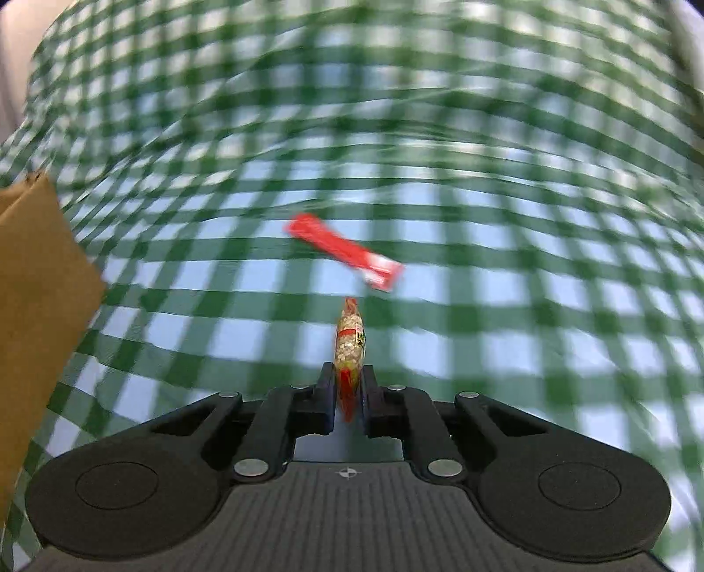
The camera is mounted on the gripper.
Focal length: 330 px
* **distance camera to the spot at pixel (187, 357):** 19.7 centimetres
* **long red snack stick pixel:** (346, 251)
